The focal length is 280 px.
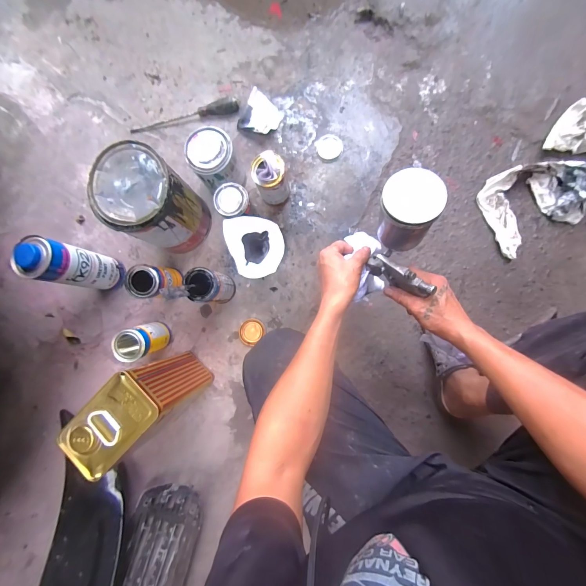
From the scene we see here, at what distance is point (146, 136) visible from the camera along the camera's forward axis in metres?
0.744

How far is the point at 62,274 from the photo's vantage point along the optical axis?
0.551m

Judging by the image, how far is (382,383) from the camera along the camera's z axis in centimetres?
68.7

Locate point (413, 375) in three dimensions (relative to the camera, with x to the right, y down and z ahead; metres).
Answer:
(0.295, 0.203, 0.686)

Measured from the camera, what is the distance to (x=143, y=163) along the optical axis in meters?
0.514

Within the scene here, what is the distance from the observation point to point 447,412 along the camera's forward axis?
660 millimetres

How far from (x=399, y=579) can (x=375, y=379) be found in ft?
1.608

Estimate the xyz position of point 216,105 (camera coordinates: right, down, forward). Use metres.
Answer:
(-0.191, -0.470, 0.700)

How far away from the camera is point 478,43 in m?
0.706

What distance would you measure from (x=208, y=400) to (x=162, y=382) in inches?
7.76

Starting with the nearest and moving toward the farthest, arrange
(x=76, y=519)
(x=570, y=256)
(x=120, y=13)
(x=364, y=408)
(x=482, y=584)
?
1. (x=482, y=584)
2. (x=364, y=408)
3. (x=76, y=519)
4. (x=570, y=256)
5. (x=120, y=13)

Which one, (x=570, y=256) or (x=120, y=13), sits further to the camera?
(x=120, y=13)

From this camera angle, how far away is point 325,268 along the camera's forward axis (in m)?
0.453

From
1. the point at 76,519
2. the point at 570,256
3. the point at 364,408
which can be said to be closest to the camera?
the point at 364,408

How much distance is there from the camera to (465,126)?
0.690 meters

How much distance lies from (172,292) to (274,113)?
1.705 feet

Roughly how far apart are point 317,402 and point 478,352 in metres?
0.230

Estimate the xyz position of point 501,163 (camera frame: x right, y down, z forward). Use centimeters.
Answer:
(50.8, -31.5, 68.3)

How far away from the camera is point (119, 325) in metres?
0.718

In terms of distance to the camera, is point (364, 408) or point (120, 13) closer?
point (364, 408)

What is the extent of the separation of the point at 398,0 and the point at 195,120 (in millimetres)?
577

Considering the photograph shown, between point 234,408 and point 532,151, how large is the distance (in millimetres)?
961
